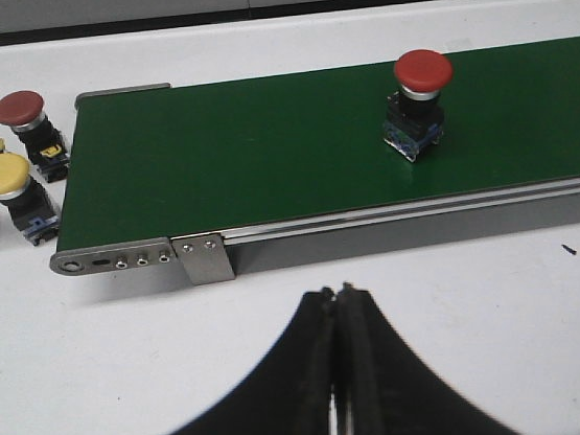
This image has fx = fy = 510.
To fit around the red button at (423, 70), the fingers should spread 3.9 centimetres.
The vector from the green conveyor belt at (170, 162) to the red button at (423, 70) has a length of 20.0 centimetres.
